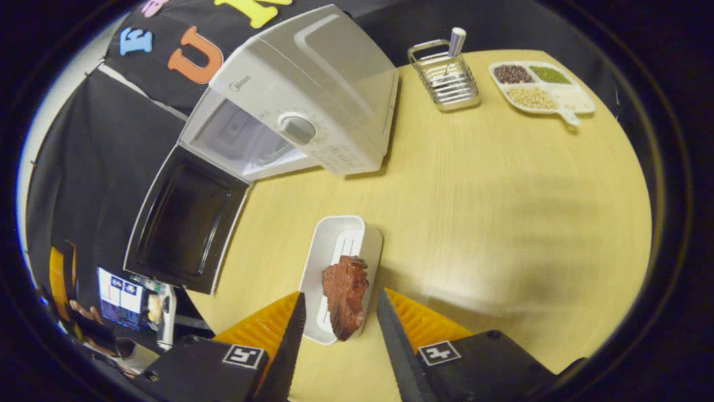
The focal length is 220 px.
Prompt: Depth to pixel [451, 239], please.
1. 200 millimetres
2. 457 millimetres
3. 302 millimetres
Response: 1.

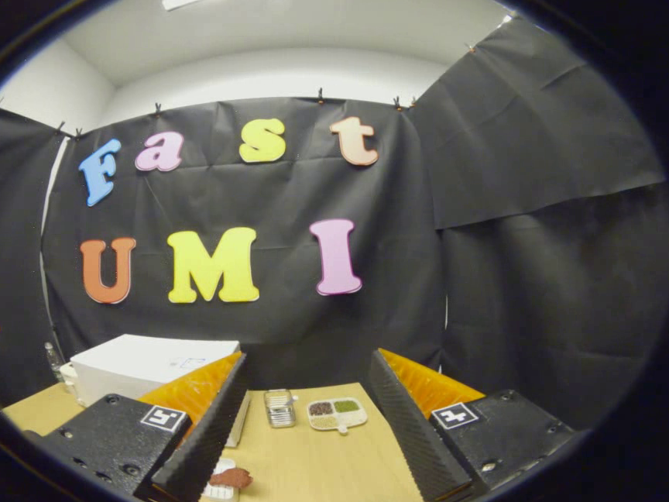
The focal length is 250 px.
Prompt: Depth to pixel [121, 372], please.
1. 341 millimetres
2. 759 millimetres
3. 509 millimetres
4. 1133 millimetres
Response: 1.

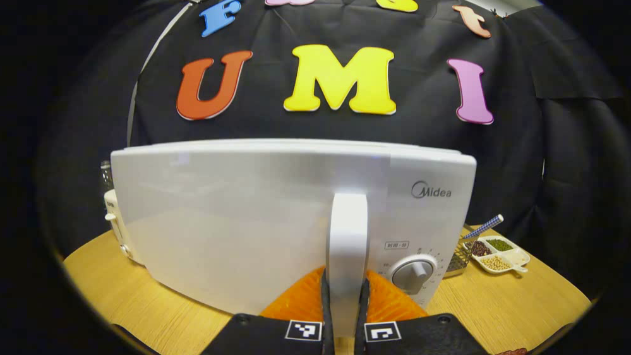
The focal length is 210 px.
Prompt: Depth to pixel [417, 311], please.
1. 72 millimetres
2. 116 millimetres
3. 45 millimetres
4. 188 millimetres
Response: 1.

